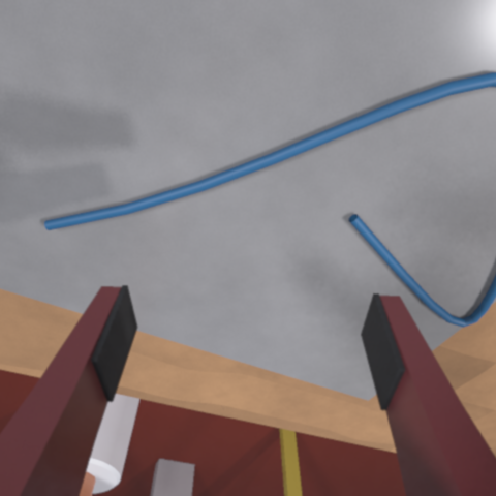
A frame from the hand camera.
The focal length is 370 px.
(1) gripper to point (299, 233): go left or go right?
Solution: Right.
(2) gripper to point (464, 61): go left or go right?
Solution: Right.
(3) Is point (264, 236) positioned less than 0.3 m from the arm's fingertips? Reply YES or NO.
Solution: YES.
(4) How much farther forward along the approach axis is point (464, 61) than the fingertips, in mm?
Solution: Roughly 119 mm.
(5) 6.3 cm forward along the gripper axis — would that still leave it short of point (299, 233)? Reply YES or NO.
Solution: YES.
